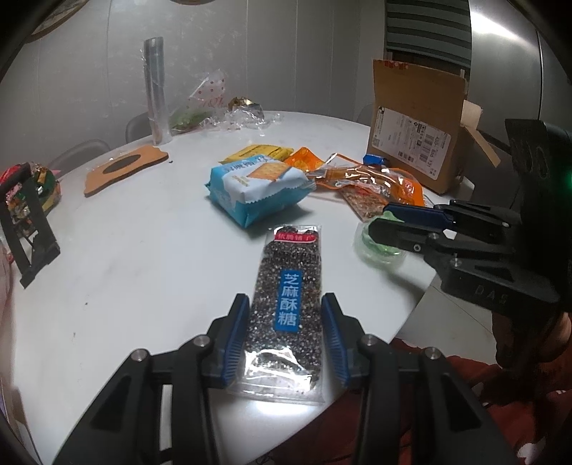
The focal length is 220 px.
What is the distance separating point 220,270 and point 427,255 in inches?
5.58

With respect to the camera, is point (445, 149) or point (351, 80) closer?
point (445, 149)

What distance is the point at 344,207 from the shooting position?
22.4 centimetres

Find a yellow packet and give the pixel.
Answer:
(257, 152)

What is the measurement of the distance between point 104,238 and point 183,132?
47.9cm

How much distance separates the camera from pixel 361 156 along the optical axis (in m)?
0.36

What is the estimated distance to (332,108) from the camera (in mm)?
1635

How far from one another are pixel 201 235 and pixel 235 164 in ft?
0.26

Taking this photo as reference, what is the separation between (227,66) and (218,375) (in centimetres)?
138.9

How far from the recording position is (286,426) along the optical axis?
3.11 inches

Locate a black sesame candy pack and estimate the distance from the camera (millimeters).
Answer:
(288, 297), 125 millimeters

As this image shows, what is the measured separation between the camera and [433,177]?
259 mm

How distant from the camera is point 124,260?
0.16 meters

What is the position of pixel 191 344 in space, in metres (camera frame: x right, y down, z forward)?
(-0.038, 0.041, 0.075)

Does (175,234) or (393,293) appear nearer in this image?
(393,293)

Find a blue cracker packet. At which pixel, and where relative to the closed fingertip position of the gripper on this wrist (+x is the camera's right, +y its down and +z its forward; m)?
(256, 191), offset (-0.023, -0.074, 0.037)

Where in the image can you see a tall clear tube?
[156,89]

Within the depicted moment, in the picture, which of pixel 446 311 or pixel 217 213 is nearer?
pixel 217 213

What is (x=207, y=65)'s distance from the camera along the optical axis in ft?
2.78

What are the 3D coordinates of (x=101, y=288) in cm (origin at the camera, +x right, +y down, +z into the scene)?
(-15.6, 4.0, 13.3)

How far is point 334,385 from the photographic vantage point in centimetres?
9.6

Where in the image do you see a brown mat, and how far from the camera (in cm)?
[123,170], 31.4 cm
